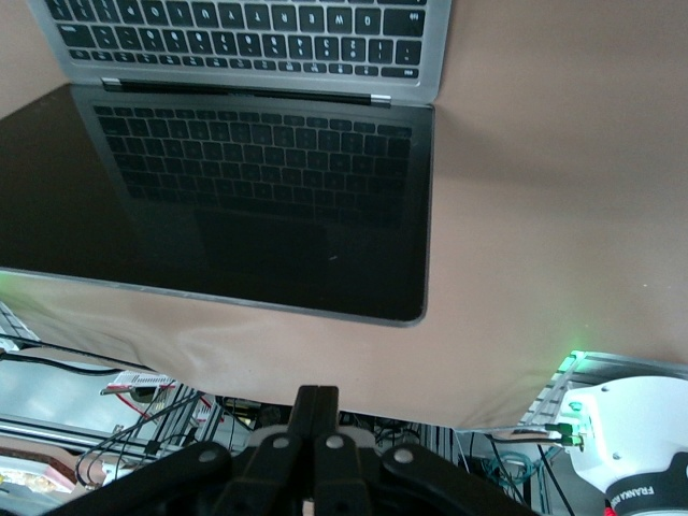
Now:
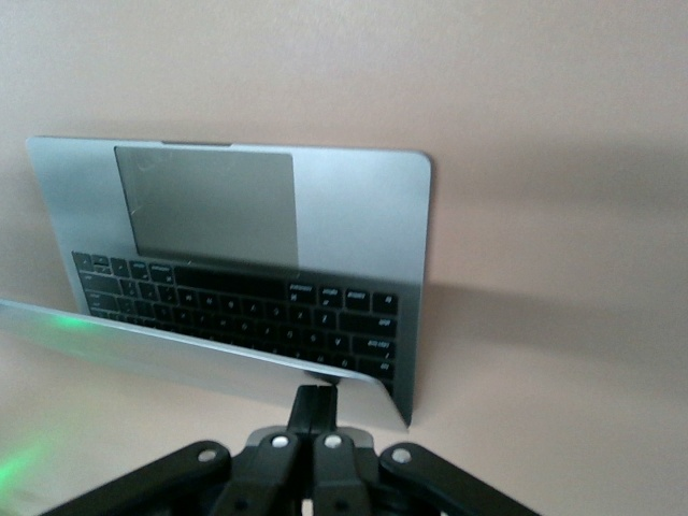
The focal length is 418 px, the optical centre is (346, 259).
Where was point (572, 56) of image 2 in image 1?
out of view
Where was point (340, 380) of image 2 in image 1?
moved
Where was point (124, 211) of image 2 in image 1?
out of view
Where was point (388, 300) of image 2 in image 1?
out of view
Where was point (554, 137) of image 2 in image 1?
out of view
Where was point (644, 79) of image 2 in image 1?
out of view
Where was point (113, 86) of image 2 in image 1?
out of view
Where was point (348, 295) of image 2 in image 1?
out of view
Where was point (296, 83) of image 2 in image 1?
out of view
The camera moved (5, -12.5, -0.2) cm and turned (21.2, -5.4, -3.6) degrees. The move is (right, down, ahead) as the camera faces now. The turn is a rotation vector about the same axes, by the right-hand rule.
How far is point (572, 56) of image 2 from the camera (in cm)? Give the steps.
In image 1: out of view, so can't triangulate
Depth by eye ≈ 20.5 cm
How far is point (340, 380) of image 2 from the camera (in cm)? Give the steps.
In image 1: it moved, so can't triangulate
Depth by eye ≈ 16.8 cm
